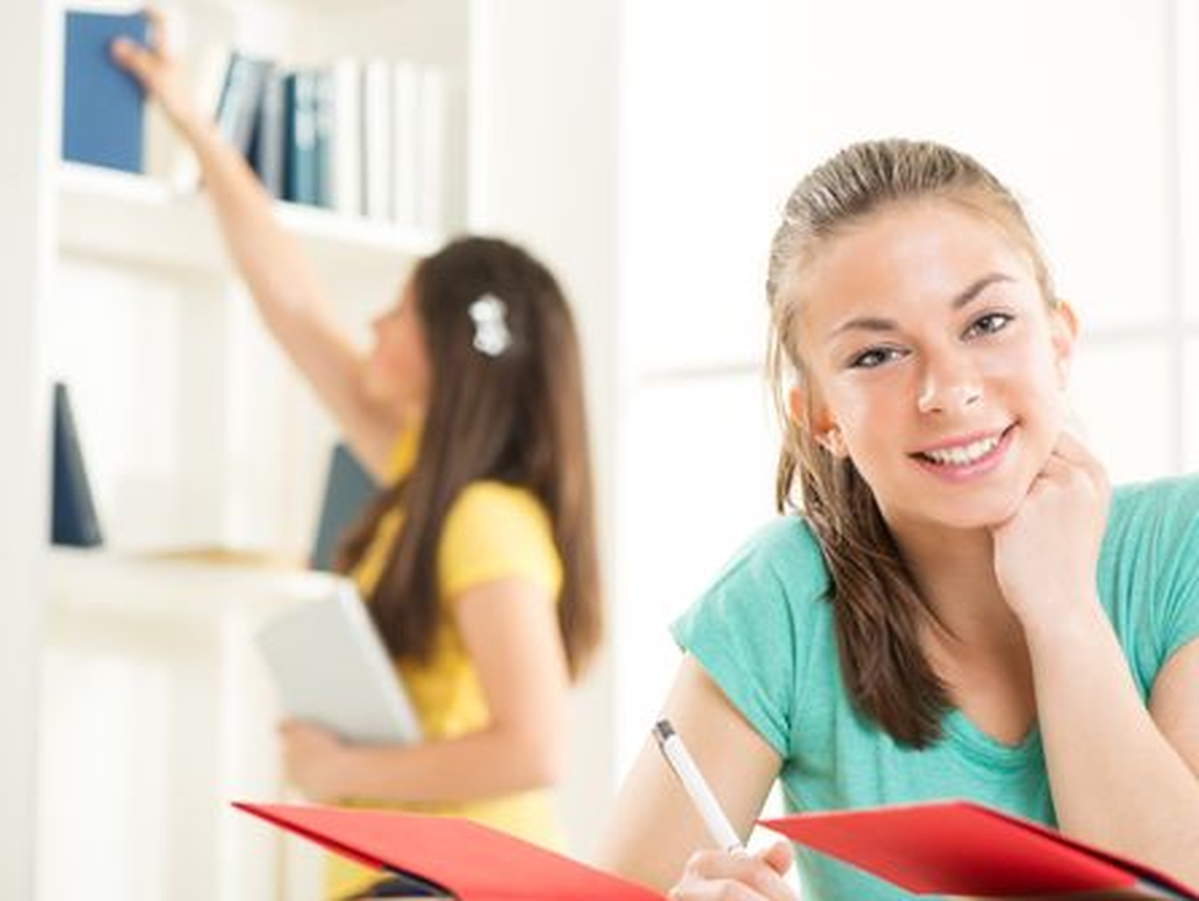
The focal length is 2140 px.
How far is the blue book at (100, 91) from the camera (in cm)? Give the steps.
Edge pixels: (106, 12), (103, 168)
Physical size: about 23.2 cm
Apparent size = sqrt((106 - 103)^2 + (168 - 12)^2) = 156 px
Depth = focal length * physical size / apparent size = 2140 * 23.2 / 156 = 318.3 cm
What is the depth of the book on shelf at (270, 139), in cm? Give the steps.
Edge pixels: (272, 64), (269, 194)
Physical size: about 20.8 cm
Apparent size = sqrt((272 - 269)^2 + (194 - 64)^2) = 130 px
Depth = focal length * physical size / apparent size = 2140 * 20.8 / 130 = 342.4 cm
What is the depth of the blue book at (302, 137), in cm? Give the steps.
Edge pixels: (300, 69), (299, 203)
Physical size: about 21.5 cm
Apparent size = sqrt((300 - 299)^2 + (203 - 69)^2) = 134 px
Depth = focal length * physical size / apparent size = 2140 * 21.5 / 134 = 343.4 cm
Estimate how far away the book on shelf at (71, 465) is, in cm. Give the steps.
Edge pixels: (65, 383), (63, 546)
Physical size: about 23.7 cm
Apparent size = sqrt((65 - 63)^2 + (546 - 383)^2) = 163 px
Depth = focal length * physical size / apparent size = 2140 * 23.7 / 163 = 311.2 cm
